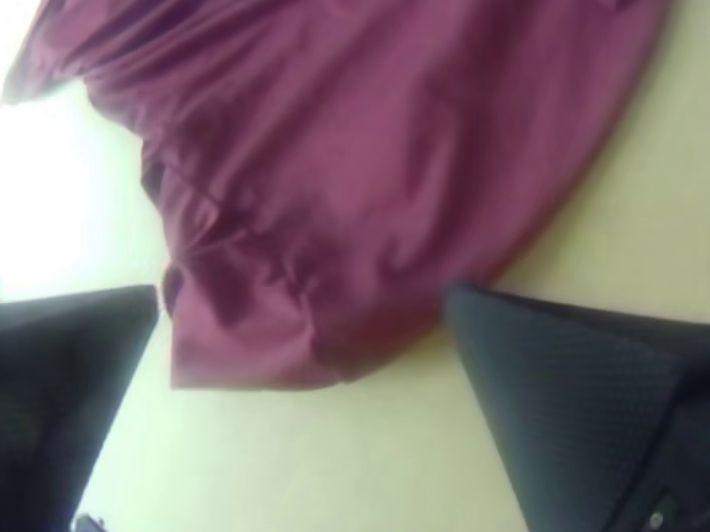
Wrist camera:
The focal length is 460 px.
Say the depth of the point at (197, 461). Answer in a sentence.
It's 254 millimeters away.
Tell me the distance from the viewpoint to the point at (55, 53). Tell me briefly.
About 353 millimeters from the camera.
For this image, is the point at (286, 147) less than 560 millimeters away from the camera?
yep
